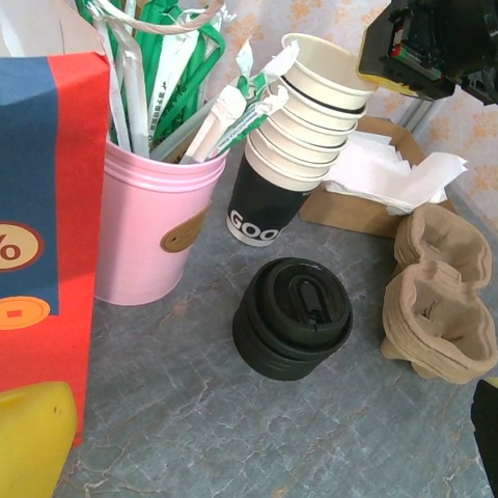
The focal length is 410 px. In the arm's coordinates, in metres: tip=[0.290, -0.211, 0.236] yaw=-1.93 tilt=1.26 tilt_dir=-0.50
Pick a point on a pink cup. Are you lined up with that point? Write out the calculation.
Pink cup: pixel (157, 202)
Spot straight below the gripper: below the picture
Error right in the picture ≈ -0.038 m
Error up in the picture ≈ 0.165 m
Picture right, in the arm's axes = (cos(yaw), sin(yaw)) = (cos(-1.93), sin(-1.93)) = (-0.352, -0.936)
Picture up, in the arm's axes = (-sin(yaw), cos(yaw)) = (0.936, -0.352)
Move = error right × picture right + error up × picture up = -0.038 × (-0.352, -0.936) + 0.165 × (0.936, -0.352) = (0.168, -0.023) m
Target = tip + move = (0.290, -0.211) + (0.168, -0.023) = (0.458, -0.234) m
Distance to move = √(0.168² + (-0.023)²) = 0.170 m
Lined up (within 0.02 m)? 0.170 ≥ 0.02, so no
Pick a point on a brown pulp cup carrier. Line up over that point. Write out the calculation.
Brown pulp cup carrier: pixel (438, 322)
Spot straight below the gripper: below the picture
Error right in the picture ≈ 0.272 m
Error up in the picture ≈ 0.210 m
Picture right, in the arm's axes = (cos(yaw), sin(yaw)) = (cos(-1.93), sin(-1.93)) = (-0.352, -0.936)
Picture up, in the arm's axes = (-sin(yaw), cos(yaw)) = (0.936, -0.352)
Move = error right × picture right + error up × picture up = 0.272 × (-0.352, -0.936) + 0.210 × (0.936, -0.352) = (0.101, -0.329) m
Target = tip + move = (0.290, -0.211) + (0.101, -0.329) = (0.391, -0.540) m
Distance to move = √(0.101² + (-0.329)²) = 0.344 m
Already lined up (within 0.02 m)? 0.344 ≥ 0.02, so no
